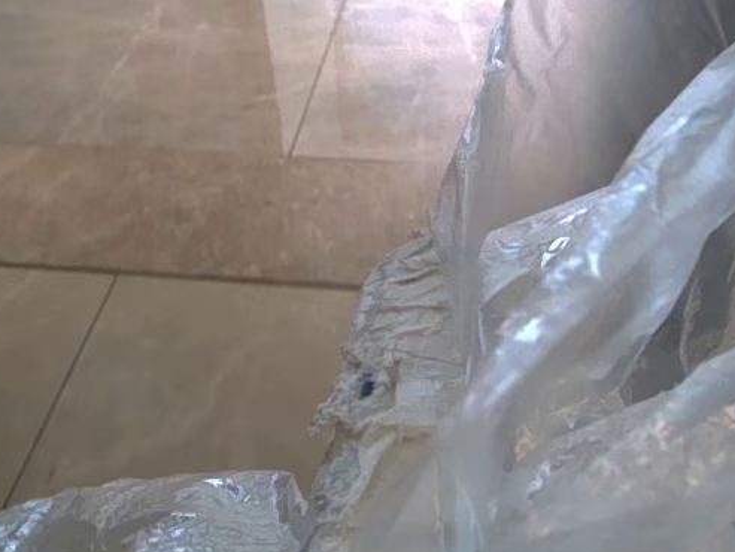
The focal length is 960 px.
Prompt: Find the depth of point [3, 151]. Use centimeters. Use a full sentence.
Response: Point [3, 151] has a depth from the camera of 133.7 centimeters.

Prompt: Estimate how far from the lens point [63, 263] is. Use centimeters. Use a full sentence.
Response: Point [63, 263] sits 115.4 centimeters from the camera.

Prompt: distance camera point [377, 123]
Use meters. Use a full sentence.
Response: Point [377, 123] lies at roughly 1.358 meters from the camera.

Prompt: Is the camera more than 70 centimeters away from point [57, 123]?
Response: Yes.

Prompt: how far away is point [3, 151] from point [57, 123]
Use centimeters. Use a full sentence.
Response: Going straight from point [57, 123] to point [3, 151] covers 8.9 centimeters.

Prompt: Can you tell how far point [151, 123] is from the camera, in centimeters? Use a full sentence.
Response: The distance between the lens and point [151, 123] is 137.8 centimeters.

